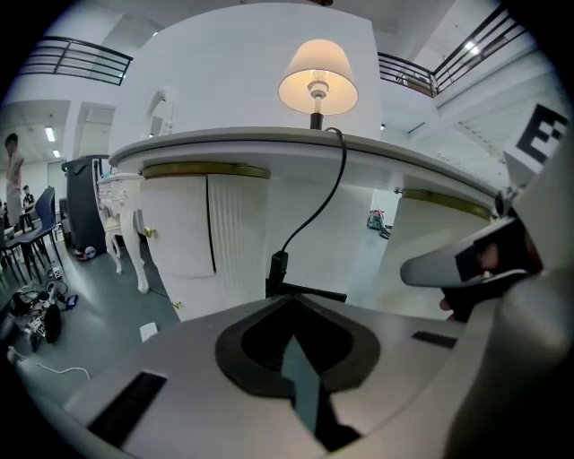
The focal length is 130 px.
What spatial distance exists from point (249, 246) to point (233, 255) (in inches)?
2.06

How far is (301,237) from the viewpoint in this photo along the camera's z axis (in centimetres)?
77.7

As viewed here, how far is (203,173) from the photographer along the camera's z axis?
234 mm

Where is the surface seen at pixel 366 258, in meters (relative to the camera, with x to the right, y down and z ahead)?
(1.047, 0.402, 1.678)

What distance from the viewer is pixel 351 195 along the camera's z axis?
652 millimetres

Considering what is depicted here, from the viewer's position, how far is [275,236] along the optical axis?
81.3 centimetres

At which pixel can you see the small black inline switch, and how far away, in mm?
(277, 267), 164 mm

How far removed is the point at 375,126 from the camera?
0.509 metres

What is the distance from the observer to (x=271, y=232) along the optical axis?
2.667 ft

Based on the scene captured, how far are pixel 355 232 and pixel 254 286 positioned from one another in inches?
22.81

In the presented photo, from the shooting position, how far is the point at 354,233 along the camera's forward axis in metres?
0.703

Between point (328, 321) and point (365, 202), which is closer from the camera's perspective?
point (328, 321)

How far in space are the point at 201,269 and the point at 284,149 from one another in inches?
12.11

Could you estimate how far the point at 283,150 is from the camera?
158 mm

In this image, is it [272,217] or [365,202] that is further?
[272,217]

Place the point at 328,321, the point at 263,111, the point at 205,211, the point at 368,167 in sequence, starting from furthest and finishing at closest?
the point at 263,111, the point at 205,211, the point at 368,167, the point at 328,321

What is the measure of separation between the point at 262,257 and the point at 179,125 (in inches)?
46.11

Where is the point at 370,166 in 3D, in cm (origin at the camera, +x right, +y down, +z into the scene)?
(10.8, -8.3, 15.4)
